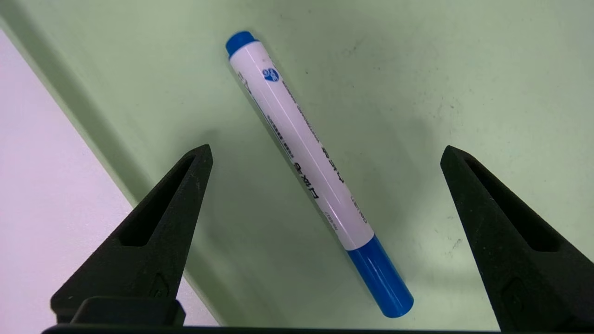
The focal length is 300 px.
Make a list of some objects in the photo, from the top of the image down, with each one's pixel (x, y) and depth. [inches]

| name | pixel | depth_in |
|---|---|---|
| blue white marker | [251, 62] | 4.9 |
| light green tray | [385, 86] | 5.8 |

